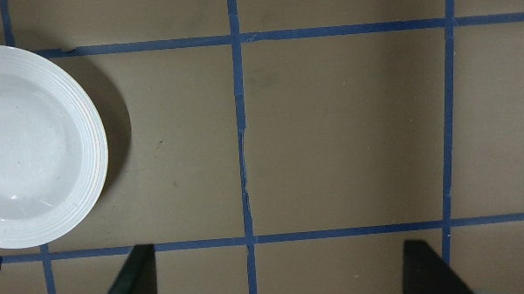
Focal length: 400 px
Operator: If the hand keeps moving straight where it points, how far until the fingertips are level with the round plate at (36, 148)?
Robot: 0.298 metres
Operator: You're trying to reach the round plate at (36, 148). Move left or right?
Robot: left
